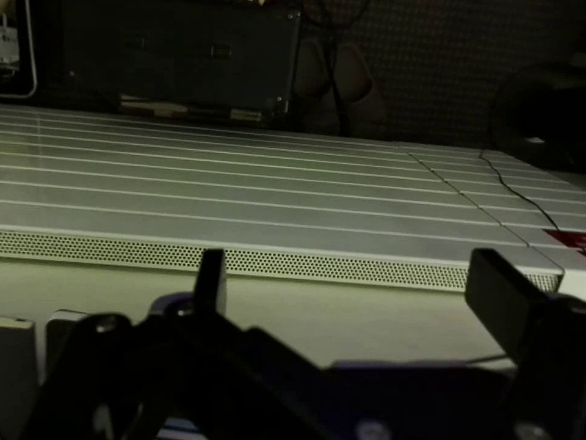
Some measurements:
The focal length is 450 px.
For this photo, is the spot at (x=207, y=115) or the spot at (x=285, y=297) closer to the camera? the spot at (x=285, y=297)
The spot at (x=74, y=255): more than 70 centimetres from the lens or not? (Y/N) N
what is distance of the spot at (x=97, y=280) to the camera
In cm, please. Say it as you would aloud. fifty centimetres
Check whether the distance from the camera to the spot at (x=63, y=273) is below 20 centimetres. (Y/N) N
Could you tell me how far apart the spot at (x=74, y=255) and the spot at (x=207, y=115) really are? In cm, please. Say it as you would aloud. seventy-eight centimetres
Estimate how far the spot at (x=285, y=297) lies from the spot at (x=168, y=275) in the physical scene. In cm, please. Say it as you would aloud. fourteen centimetres
